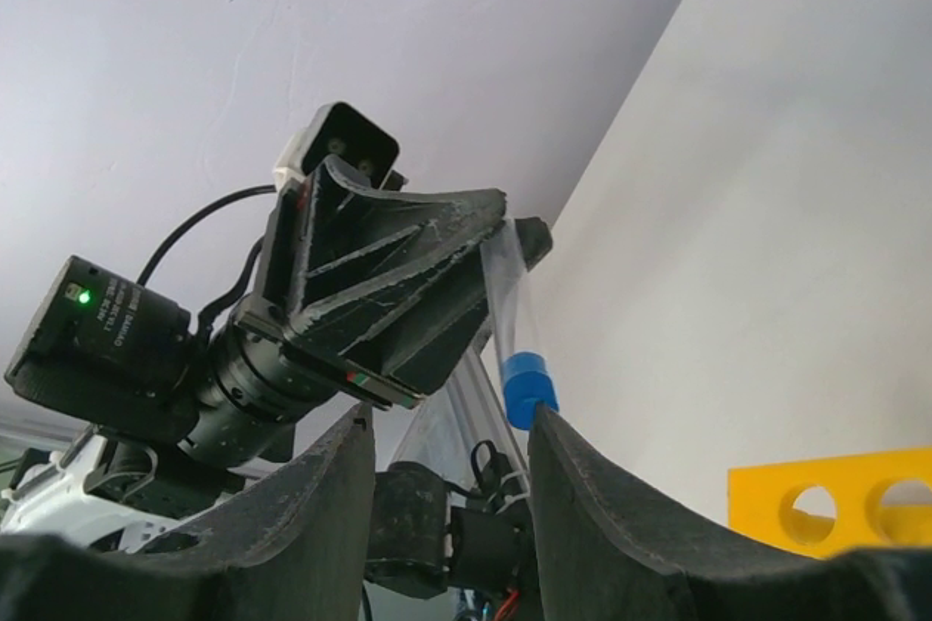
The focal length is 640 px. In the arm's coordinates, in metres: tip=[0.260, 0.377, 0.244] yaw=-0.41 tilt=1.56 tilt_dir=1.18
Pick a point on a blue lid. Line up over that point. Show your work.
Blue lid: at (529, 389)
Going straight down, the gripper lands at: (855, 527)
Offset right in the image ≈ 0.012 m, after correcting for the viewing angle (in raw pixels, the point is left of the landing spot)
Offset up in the image ≈ 0.005 m
Image right, in the arm's axes = (cos(yaw), sin(yaw)) = (cos(-0.41), sin(-0.41)) = (0.917, -0.399)
Image up, in the arm's axes = (-sin(yaw), cos(yaw)) = (0.399, 0.917)
Move = offset right × image right + offset up × image up = 0.012 × (0.917, -0.399) + 0.005 × (0.399, 0.917) = (0.013, 0.000) m
Goal = tip + move = (0.260, 0.377) + (0.013, 0.000) = (0.273, 0.377) m
Length of the move = √(0.013² + 0.000²) = 0.013 m
Lined up before moving (within 0.02 m)? 0.013 < 0.02, so yes
